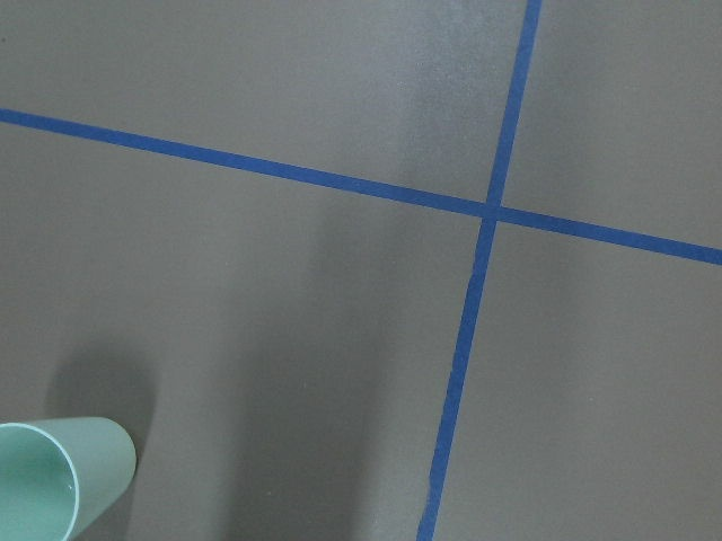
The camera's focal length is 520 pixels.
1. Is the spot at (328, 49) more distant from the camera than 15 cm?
Yes.
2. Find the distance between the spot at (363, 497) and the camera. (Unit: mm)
Maybe 338 mm.
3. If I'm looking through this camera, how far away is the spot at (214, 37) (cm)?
About 37.7 cm from the camera.
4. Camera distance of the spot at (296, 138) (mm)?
Estimated at 365 mm.
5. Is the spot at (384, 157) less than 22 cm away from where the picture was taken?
No.
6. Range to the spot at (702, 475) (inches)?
Somewhere near 12.8 in.
